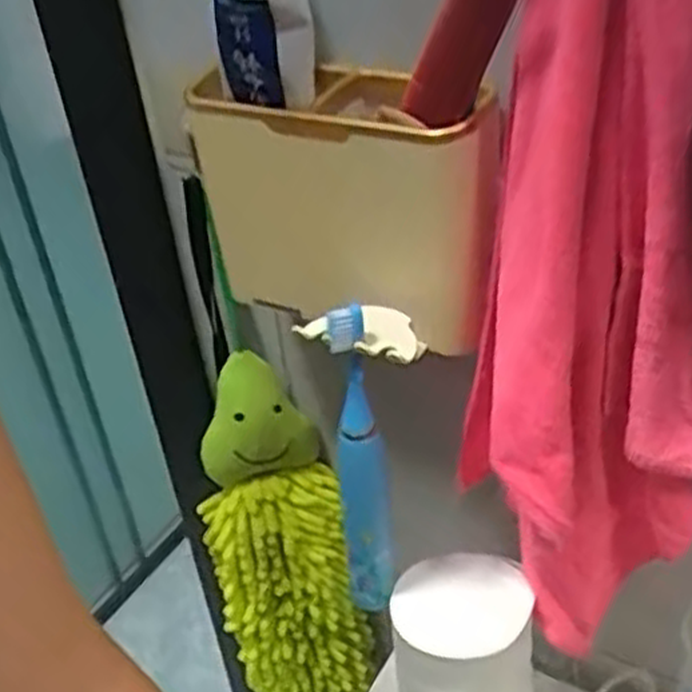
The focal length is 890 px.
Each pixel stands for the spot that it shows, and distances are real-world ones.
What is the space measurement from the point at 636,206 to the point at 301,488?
0.331 m

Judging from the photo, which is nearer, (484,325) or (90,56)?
(484,325)

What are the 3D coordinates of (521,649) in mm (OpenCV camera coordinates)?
(98, 170, 494)

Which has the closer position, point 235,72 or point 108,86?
point 235,72

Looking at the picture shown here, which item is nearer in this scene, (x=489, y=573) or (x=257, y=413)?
(x=489, y=573)

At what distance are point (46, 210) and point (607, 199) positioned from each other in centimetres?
40.2

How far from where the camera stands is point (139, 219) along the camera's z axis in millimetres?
556

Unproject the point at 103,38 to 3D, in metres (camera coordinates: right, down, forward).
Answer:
(-0.131, -0.166, 0.491)

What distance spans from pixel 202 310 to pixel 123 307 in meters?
0.080

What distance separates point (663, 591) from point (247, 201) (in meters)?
0.326

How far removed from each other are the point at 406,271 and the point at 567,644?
230mm

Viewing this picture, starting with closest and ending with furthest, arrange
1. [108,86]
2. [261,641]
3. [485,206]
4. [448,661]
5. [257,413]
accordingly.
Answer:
[485,206]
[448,661]
[108,86]
[257,413]
[261,641]

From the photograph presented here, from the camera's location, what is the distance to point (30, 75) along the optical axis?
53.4cm

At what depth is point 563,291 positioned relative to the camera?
0.354m

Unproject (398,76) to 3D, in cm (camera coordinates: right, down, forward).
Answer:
(2.3, -11.8, 39.0)

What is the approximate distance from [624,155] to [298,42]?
0.148 metres

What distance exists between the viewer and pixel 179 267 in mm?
558

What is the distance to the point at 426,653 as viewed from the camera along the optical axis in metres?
0.465

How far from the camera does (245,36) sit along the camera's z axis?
0.379m

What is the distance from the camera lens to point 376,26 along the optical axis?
0.410 meters

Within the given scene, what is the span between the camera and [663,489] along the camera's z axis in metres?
0.420

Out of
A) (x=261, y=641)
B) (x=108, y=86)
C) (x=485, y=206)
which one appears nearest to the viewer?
(x=485, y=206)

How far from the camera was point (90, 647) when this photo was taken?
14.38 inches
